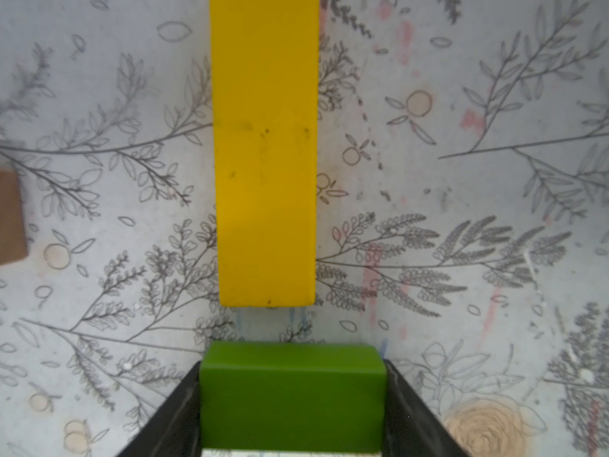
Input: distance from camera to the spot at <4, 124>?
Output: 7.9 cm
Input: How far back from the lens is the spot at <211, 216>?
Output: 8.8 cm
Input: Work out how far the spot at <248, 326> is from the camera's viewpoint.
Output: 9.4 cm
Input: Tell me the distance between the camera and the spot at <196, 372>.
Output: 8.3 cm
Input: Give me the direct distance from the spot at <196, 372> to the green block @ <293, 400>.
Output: 3.3 cm
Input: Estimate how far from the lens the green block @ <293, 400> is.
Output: 8.1 cm
